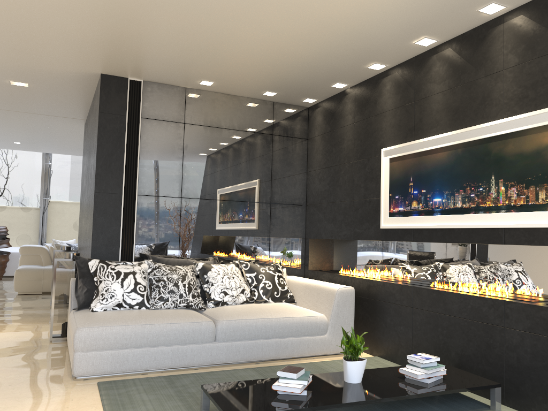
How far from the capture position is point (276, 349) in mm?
4410

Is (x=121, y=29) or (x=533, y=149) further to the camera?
(x=121, y=29)

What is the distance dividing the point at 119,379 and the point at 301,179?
337 centimetres

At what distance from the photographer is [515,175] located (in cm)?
341

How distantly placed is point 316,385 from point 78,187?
10.6m

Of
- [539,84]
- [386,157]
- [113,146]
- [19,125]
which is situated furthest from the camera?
[19,125]

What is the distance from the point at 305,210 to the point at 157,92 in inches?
92.4

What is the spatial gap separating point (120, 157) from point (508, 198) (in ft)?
12.7

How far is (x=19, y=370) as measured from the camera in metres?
3.95

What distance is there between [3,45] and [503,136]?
4484 millimetres

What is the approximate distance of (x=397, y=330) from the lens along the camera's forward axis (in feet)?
14.7

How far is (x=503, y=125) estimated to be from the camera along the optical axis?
11.5 feet

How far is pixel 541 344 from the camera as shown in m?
3.17

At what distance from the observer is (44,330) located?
5.54 metres

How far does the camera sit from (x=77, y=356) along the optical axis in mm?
3699

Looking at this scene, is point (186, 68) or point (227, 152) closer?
point (186, 68)

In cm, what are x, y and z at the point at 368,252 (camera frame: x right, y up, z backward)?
(111, -55, -555)

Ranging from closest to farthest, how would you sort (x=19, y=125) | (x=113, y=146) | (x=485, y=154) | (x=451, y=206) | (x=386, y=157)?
1. (x=485, y=154)
2. (x=451, y=206)
3. (x=386, y=157)
4. (x=113, y=146)
5. (x=19, y=125)

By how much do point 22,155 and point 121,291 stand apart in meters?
8.72

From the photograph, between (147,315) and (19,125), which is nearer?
(147,315)

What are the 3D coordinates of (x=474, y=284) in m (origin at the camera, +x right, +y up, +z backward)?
(1.66, -0.66, -3.92)

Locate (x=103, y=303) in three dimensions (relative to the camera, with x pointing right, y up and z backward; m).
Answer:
(-1.53, -0.88, -4.27)

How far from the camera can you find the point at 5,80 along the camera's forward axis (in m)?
5.55
